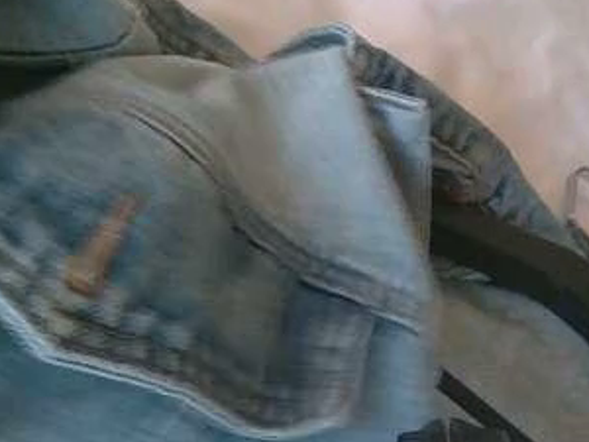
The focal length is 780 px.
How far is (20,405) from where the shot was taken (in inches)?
8.15

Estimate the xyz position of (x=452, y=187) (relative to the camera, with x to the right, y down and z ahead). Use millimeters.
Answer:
(72, -15, 345)

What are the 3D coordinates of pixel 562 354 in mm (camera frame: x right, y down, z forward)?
(129, 64, 356)

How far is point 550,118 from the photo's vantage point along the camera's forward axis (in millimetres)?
473

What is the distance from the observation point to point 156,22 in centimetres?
29.7

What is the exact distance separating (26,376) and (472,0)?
38.1 cm

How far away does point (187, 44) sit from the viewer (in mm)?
304

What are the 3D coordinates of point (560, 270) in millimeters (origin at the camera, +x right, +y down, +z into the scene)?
(126, 23, 353)

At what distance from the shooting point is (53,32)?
0.777 feet

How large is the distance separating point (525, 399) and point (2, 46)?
241 millimetres

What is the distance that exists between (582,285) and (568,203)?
0.100 meters

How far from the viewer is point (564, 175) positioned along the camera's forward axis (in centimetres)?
45.6

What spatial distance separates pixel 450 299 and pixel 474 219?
0.129ft

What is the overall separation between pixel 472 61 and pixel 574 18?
150mm

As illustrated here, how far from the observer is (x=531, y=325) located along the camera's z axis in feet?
1.165

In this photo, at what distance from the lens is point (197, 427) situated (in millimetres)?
224

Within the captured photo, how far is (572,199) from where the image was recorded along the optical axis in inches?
17.51
